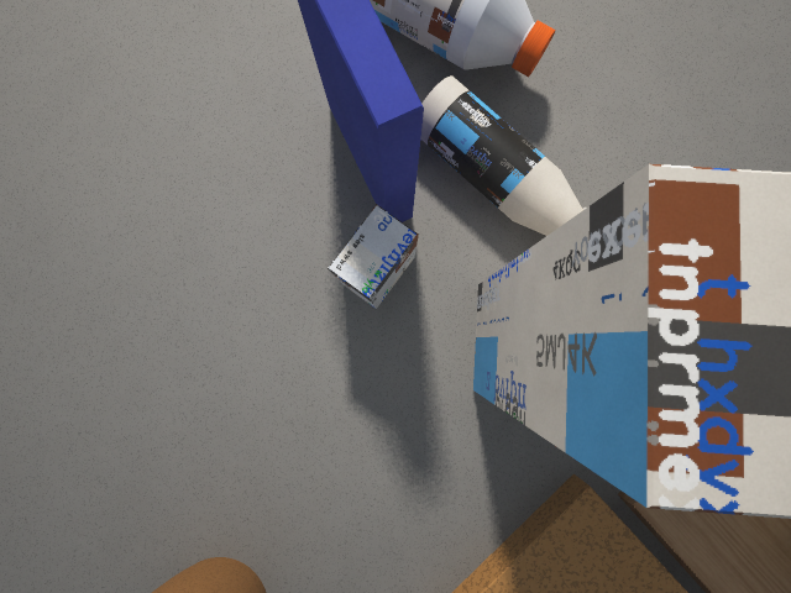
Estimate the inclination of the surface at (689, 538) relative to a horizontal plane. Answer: About 0 degrees
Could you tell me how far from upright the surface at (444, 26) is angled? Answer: About 26 degrees
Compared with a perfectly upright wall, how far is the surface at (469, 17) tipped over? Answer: About 47 degrees
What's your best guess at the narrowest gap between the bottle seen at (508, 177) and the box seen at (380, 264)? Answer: About 6.0cm
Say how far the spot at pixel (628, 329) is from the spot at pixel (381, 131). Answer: About 11.2cm
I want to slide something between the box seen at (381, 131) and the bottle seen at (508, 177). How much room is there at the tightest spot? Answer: About 2.3cm
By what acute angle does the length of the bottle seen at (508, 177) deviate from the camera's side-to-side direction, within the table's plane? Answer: About 43 degrees
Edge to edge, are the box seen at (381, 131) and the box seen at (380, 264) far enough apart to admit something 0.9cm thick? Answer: No
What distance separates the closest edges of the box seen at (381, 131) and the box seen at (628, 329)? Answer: About 6.6cm
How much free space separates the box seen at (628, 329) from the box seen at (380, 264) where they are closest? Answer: About 4.8cm
